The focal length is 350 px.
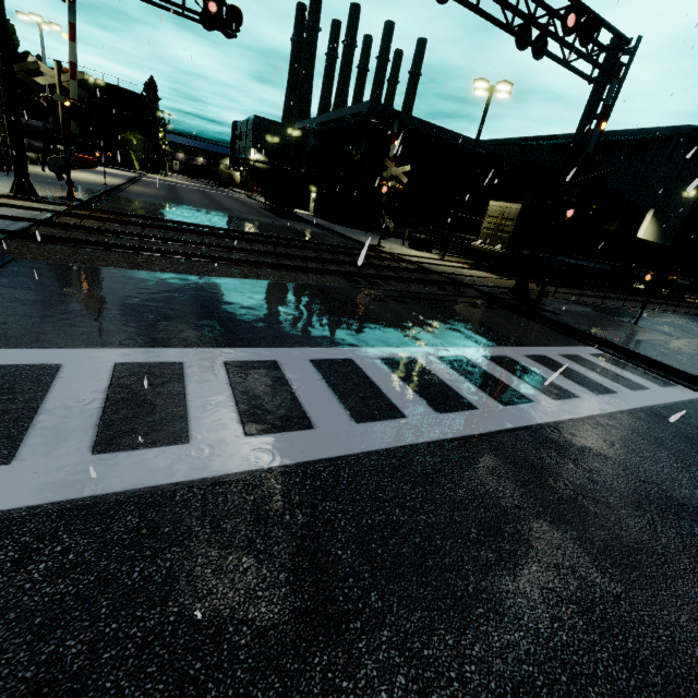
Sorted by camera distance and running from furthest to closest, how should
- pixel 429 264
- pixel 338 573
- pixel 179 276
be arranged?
pixel 429 264, pixel 179 276, pixel 338 573

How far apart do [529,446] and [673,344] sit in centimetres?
1170

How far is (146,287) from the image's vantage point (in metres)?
7.79

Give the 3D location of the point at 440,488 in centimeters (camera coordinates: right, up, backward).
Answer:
(98, -150, -376)

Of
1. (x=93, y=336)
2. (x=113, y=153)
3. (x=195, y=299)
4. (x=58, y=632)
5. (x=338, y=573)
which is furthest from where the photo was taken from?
(x=113, y=153)

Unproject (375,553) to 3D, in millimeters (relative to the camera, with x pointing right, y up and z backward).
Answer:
(222, -1697, -2896)

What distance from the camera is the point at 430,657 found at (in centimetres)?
229

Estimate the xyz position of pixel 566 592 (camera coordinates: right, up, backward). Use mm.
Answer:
(1813, -2031, -2908)

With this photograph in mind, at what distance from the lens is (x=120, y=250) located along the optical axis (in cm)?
946

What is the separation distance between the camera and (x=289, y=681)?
2.04 meters

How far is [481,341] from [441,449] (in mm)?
5289

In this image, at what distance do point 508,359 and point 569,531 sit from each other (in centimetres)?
506

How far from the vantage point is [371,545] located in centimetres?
296

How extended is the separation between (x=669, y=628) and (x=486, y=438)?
235cm

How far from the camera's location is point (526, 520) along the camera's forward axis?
3.56 meters

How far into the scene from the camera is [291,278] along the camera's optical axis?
36.2 feet

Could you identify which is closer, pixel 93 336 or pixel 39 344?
pixel 39 344

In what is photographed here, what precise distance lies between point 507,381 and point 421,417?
9.27 feet

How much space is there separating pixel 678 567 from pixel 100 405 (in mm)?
6192

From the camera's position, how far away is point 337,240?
24297mm

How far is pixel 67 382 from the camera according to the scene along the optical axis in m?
4.17

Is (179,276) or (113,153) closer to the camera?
(179,276)

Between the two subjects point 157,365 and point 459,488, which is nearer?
point 459,488
